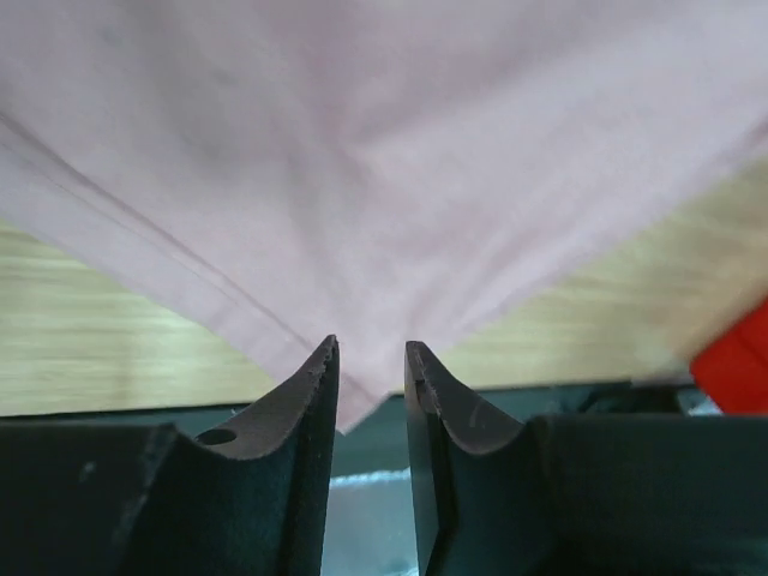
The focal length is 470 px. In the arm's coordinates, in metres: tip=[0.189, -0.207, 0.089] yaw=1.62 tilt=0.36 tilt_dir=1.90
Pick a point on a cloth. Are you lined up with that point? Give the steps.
Cloth: pixel (372, 173)
Where the gripper would land: (316, 217)
Error right in the image ~ 0.025 m
Error up in the image ~ 0.017 m
Image right, in the arm's axes = (cos(yaw), sin(yaw)) = (cos(1.62), sin(1.62)) = (-0.049, 0.999)
Image up, in the arm's axes = (-sin(yaw), cos(yaw)) = (-0.999, -0.049)
Move = error right * image right + error up * image up = 0.025 * (-0.049, 0.999) + 0.017 * (-0.999, -0.049) = (-0.018, 0.024) m
Goal = tip + move = (0.189, -0.207) + (-0.018, 0.024) = (0.171, -0.183) m
Length of the move = sqrt((-0.018)**2 + 0.024**2) = 0.030 m
Lined up (within 0.02 m)? 0.030 >= 0.02, so no
